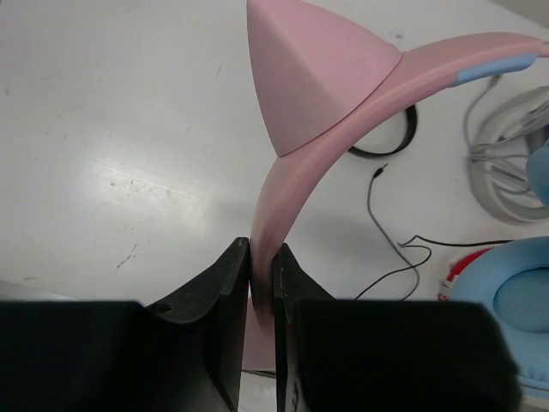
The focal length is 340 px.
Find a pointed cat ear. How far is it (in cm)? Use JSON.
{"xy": [319, 63], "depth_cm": 9.9}
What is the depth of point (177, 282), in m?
0.476
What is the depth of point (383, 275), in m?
0.539
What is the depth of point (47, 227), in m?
0.447
